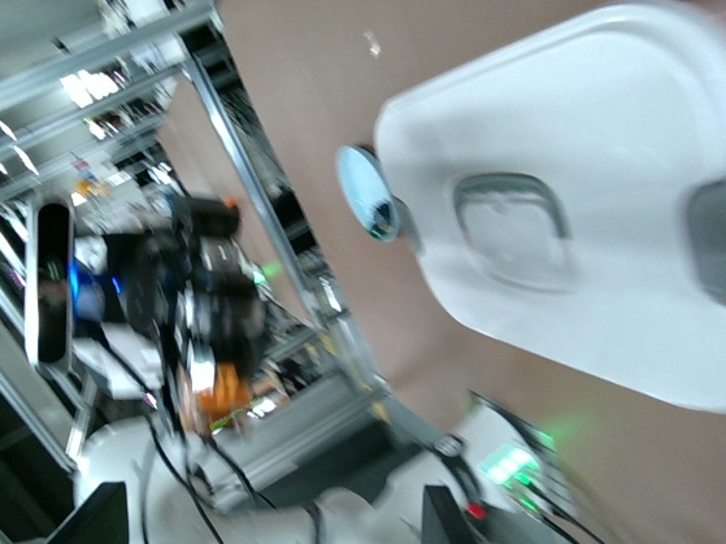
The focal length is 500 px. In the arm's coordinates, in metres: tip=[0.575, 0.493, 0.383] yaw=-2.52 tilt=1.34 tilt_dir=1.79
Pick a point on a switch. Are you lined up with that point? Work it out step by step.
Switch: pixel (220, 384)
Going straight down, the gripper lands: right of the picture
Offset right in the picture ~ -0.080 m
Offset up in the picture ~ -0.130 m
Picture right, in the arm's axes = (cos(yaw), sin(yaw)) = (cos(-2.52), sin(-2.52)) = (-0.813, -0.582)
Picture up, in the arm's axes = (-sin(yaw), cos(yaw)) = (0.582, -0.813)
Move = offset right * picture right + offset up * picture up = -0.080 * (-0.813, -0.582) + (-0.130) * (0.582, -0.813) = (-0.011, 0.152) m
Target = tip + move = (0.575, 0.493) + (-0.011, 0.152) = (0.564, 0.645) m
Length of the move = sqrt((-0.011)**2 + 0.152**2) = 0.152 m
Lined up (within 0.02 m)? 0.152 >= 0.02, so no
